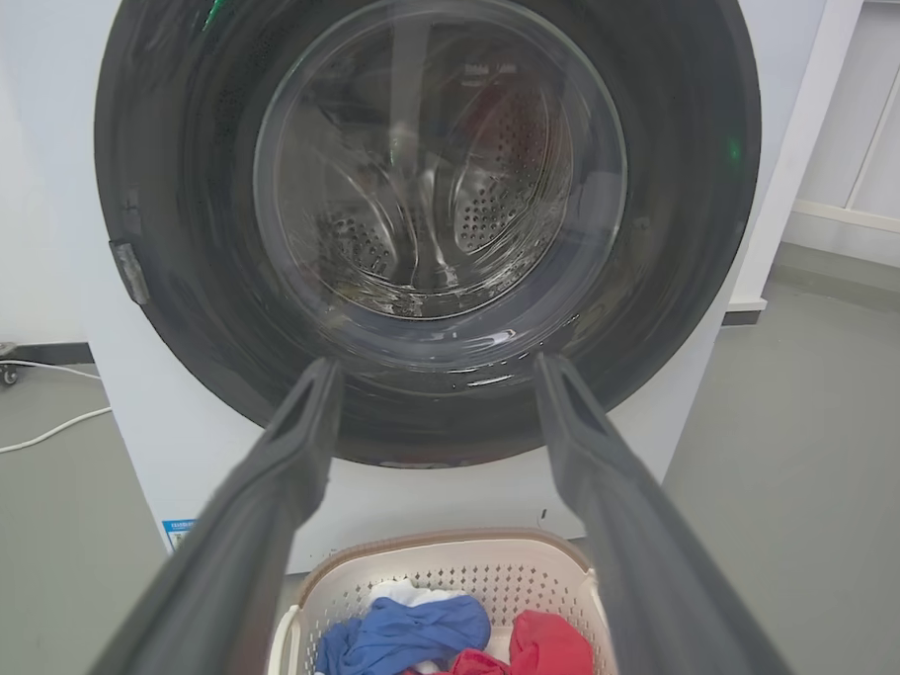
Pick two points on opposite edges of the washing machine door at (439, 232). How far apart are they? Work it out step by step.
Real size: about 49.0 cm
Edges: (108, 232), (742, 232)
Size in pixels = 742 - 108 = 634 px
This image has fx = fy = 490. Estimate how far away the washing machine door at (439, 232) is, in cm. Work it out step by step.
Distance from the camera = focal length * real size / size in pixels = 490 * 49.0 / 634 = 37.9 cm
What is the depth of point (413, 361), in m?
0.48
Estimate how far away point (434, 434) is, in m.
0.47
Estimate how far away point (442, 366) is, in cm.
47.5
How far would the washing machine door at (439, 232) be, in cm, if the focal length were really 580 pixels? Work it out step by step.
Distance from the camera = focal length * real size / size in pixels = 580 * 49.0 / 634 = 44.8 cm
